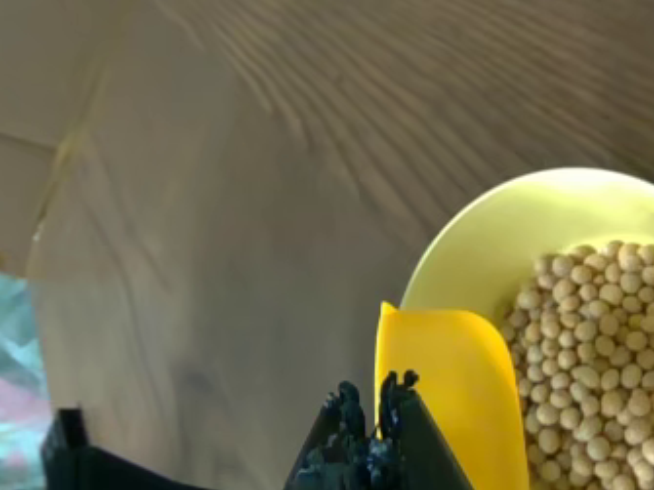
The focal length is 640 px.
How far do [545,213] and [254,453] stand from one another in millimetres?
289

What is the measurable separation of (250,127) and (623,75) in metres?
0.31

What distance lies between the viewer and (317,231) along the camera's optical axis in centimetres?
41.3

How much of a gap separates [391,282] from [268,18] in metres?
0.28

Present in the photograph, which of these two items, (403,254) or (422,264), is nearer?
(422,264)

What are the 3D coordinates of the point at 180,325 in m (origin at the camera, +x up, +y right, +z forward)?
(-0.066, -0.121, 0.538)

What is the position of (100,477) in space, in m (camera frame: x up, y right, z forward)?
(-0.094, -0.091, 0.263)

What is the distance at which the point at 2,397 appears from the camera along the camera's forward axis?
107.9cm

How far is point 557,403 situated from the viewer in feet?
0.67

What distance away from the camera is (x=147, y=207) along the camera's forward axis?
2.092ft

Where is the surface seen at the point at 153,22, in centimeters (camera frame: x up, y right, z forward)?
(25.8, -20.1, 73.1)

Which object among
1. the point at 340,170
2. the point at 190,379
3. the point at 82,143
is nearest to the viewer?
the point at 340,170

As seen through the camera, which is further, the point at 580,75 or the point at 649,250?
the point at 580,75

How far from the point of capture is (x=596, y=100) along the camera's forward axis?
27.1 cm

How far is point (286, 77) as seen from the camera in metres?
0.48

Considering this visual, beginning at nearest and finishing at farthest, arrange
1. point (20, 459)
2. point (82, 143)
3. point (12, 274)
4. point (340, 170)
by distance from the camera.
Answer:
point (340, 170) → point (82, 143) → point (12, 274) → point (20, 459)

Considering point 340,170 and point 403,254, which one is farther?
point 340,170

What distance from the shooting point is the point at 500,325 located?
0.770 ft

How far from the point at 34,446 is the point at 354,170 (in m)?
1.02

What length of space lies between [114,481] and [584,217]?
21.1 centimetres

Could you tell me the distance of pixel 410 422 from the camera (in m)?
0.08

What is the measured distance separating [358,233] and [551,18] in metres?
0.16

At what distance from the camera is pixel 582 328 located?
0.20 m
